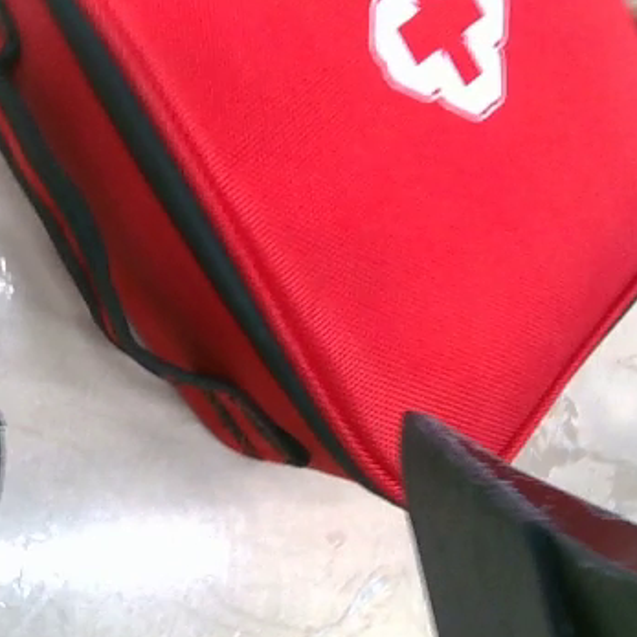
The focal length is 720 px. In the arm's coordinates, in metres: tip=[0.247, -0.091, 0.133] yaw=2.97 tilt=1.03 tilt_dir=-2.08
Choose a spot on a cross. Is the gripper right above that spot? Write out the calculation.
Cross: at (443, 17)
Spot straight below the gripper: (47, 405)
Offset right in the image ~ 0.094 m
Offset up in the image ~ 0.123 m
Image right, in the arm's axes = (cos(yaw), sin(yaw)) = (cos(2.97), sin(2.97)) = (-0.985, 0.171)
Image up, in the arm's axes = (-sin(yaw), cos(yaw)) = (-0.171, -0.985)
Move = offset right * image right + offset up * image up = 0.094 * (-0.985, 0.171) + 0.123 * (-0.171, -0.985) = (-0.114, -0.105) m
New position = tip + move = (0.247, -0.091) + (-0.114, -0.105) = (0.133, -0.196) m
Distance to move = sqrt((-0.114)**2 + (-0.105)**2) = 0.155 m
Lined up (within 0.02 m)? 0.155 >= 0.02, so no
